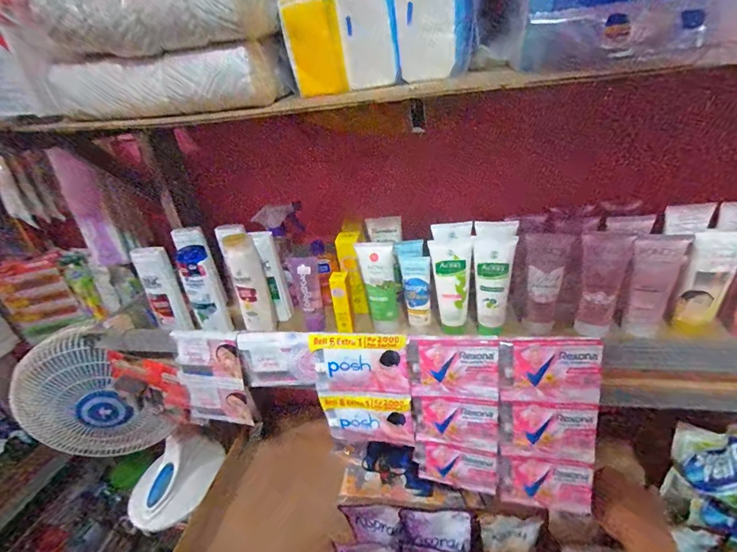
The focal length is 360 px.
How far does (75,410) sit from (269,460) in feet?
1.43

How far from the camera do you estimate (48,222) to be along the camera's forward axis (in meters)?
0.80

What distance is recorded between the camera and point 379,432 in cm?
51.8

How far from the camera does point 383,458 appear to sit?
2.679 feet

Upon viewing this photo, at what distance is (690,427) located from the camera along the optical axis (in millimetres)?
592

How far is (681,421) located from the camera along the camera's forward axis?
0.60m

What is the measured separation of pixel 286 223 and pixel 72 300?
67.4cm

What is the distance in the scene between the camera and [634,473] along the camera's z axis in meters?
0.61

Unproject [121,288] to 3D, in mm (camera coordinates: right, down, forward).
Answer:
(-555, 29, 808)

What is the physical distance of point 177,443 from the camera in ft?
3.46

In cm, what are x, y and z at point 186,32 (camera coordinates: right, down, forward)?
(-19.2, -25.7, 38.1)

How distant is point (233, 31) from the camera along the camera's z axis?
0.36 meters

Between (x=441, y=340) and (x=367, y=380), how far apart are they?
0.12 metres

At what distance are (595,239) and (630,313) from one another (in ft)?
0.42

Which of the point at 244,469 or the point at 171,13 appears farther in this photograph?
the point at 244,469

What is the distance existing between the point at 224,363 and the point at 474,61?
505 millimetres

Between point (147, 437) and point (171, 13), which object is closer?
point (171, 13)

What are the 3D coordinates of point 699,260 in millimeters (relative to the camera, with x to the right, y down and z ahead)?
(416, -19, 453)

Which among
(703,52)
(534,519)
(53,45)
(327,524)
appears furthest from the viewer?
(327,524)

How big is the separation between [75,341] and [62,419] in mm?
204

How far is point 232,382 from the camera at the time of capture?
537 millimetres

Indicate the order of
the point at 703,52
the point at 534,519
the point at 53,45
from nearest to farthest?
1. the point at 703,52
2. the point at 53,45
3. the point at 534,519

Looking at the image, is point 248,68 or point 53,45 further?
point 53,45
